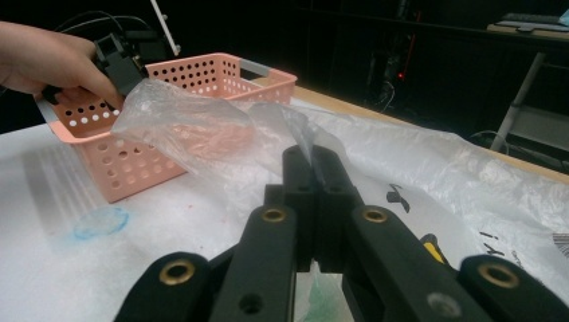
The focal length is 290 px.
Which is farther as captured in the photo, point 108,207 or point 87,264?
point 108,207

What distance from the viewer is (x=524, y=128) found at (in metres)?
1.379

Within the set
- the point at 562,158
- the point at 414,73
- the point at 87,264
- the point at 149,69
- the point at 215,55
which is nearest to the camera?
the point at 87,264

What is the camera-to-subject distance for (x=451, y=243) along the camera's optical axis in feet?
0.851

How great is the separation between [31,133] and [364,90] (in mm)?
1638

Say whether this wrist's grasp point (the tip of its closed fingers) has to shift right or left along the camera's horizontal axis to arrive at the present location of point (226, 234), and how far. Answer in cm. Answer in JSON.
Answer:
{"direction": "left", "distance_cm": 6.3}

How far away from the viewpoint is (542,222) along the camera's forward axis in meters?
0.272

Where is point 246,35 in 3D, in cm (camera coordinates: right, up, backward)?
(-16.4, 54.5, -126.5)

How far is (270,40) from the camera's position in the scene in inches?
53.84

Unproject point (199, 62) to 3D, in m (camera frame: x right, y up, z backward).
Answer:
(-0.151, 0.176, -0.521)

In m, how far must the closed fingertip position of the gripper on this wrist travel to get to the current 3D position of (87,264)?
0.235

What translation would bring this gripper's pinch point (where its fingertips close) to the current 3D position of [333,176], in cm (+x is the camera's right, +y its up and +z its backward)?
(0.6, 0.2, 2.3)

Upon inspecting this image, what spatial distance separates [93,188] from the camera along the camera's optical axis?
33.2cm

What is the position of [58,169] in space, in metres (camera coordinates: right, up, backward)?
(-0.283, -0.011, -0.363)

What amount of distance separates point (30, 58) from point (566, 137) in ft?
5.931

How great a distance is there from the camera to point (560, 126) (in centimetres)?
128.7

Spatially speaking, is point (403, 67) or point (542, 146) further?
point (403, 67)

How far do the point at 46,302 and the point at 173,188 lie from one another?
147 millimetres

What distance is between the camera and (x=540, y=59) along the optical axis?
1.224 metres

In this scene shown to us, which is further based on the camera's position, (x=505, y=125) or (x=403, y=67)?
(x=403, y=67)

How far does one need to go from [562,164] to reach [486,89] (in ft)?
1.541

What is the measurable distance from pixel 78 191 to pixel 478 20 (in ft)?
6.305

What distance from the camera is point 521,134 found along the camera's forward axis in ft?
4.578

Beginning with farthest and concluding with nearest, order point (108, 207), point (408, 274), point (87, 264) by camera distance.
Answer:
1. point (108, 207)
2. point (87, 264)
3. point (408, 274)

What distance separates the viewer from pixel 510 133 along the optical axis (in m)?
1.427

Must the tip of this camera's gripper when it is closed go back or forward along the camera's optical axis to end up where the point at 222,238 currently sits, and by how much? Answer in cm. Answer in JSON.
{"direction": "forward", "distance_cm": 15.9}

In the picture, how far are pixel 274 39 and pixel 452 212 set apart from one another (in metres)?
1.277
